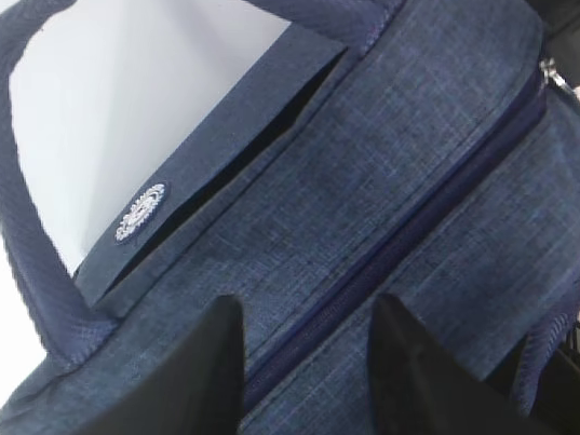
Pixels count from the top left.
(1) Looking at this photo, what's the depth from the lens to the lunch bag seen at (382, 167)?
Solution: 6.2 in.
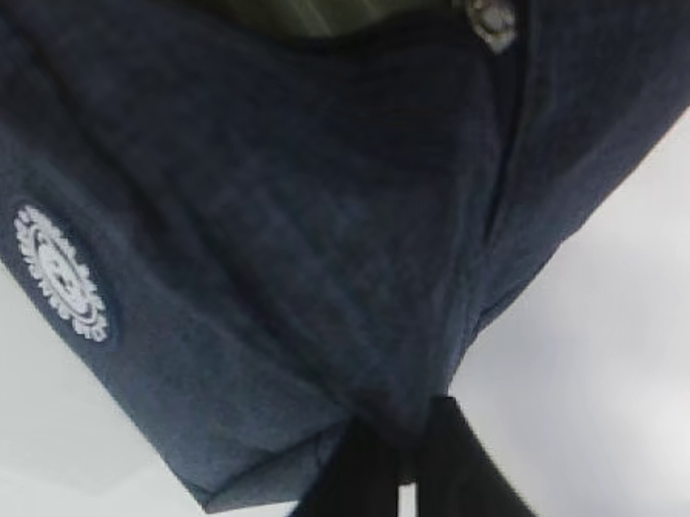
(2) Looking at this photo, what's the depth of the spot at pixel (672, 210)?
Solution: 11.9 in.
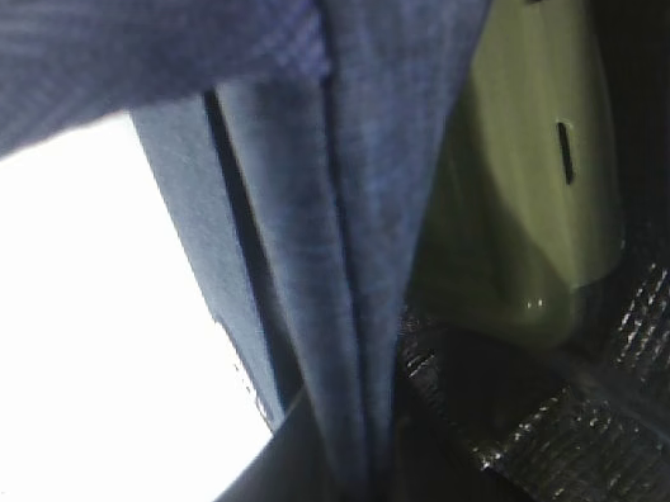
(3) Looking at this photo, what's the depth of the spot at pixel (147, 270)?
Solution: 10.2 in.
